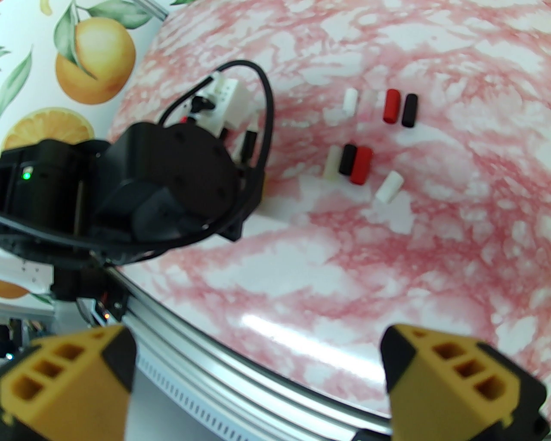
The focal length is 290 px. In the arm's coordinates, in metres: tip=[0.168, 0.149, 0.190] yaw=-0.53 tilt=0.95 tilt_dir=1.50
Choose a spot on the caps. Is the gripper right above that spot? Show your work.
Caps: at (360, 165)
Going straight down, the gripper lands at: (369, 315)
Gap right in the picture ~ 0.010 m (as if seen from straight overhead; perspective puts the point's pixel left of the landing spot)
Gap up in the picture ~ 0.145 m
Picture right, in the arm's axes = (cos(yaw), sin(yaw)) = (cos(-0.53), sin(-0.53)) = (0.863, -0.506)
Picture up, in the arm's axes = (-sin(yaw), cos(yaw)) = (0.506, 0.863)
Move = gap right * picture right + gap up * picture up = 0.010 * (0.863, -0.506) + 0.145 * (0.506, 0.863) = (0.082, 0.120) m
Target = tip + move = (0.168, 0.149) + (0.082, 0.120) = (0.250, 0.269) m
Distance to move = sqrt(0.082**2 + 0.120**2) = 0.145 m
Lined up (within 0.02 m)? 0.145 >= 0.02, so no
